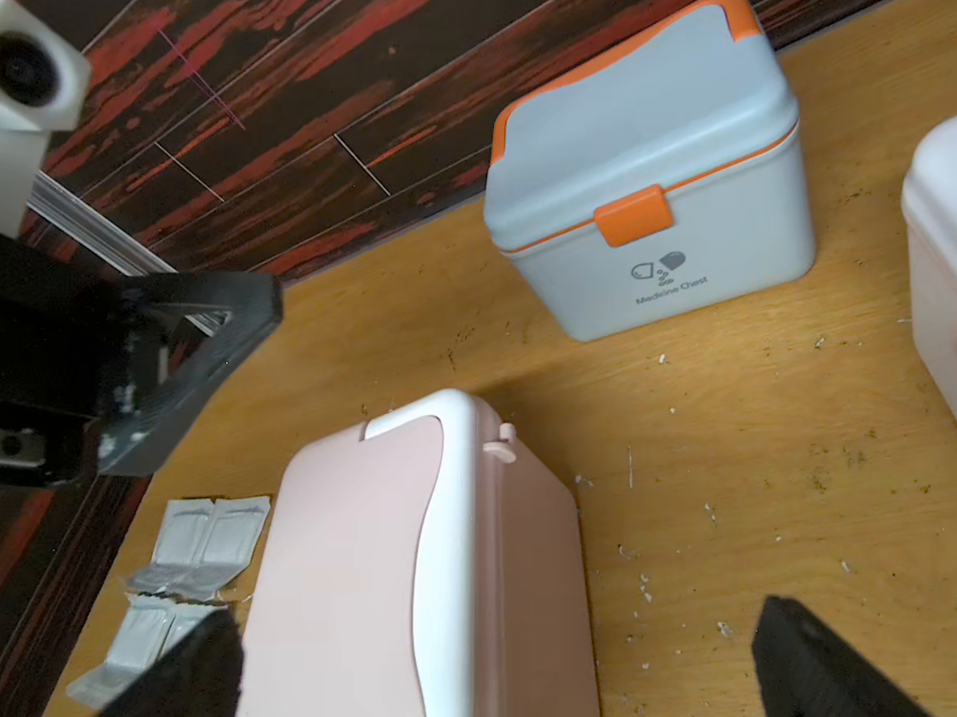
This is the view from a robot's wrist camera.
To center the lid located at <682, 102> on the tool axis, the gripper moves 118 mm to the right and 55 mm up.
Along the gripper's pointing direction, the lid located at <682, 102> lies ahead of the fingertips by 303 mm.
